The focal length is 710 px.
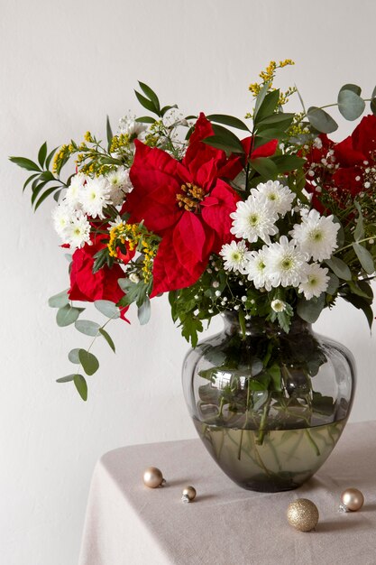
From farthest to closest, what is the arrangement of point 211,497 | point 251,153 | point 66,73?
point 66,73 > point 211,497 > point 251,153

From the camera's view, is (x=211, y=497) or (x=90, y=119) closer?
(x=211, y=497)

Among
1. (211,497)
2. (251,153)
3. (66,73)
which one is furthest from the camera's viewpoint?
(66,73)

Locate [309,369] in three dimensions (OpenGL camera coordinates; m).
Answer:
(0.14, -0.10, -0.84)

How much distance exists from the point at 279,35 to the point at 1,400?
3.07ft

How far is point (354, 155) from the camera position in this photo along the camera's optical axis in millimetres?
830

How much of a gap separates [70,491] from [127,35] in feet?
3.04

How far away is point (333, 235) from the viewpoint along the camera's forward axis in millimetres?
718

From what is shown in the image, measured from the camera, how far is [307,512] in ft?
2.62

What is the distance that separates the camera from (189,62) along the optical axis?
1.43 m

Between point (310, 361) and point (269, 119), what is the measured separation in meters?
0.29

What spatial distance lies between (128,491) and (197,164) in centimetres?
46

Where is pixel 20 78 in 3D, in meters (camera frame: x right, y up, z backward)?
(-0.32, 0.39, -1.36)

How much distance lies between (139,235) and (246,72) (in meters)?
0.80

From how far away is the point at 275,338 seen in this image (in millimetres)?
855

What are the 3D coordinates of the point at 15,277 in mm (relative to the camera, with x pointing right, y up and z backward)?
(-338, 10, -1394)

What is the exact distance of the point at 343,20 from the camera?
59.3 inches

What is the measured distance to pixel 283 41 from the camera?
1.48 metres

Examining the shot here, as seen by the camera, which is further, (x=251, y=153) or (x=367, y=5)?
(x=367, y=5)

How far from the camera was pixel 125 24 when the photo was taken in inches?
55.1

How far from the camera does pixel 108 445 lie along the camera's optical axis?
1.47 m

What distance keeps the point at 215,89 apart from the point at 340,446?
75 cm

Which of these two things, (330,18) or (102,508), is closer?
(102,508)
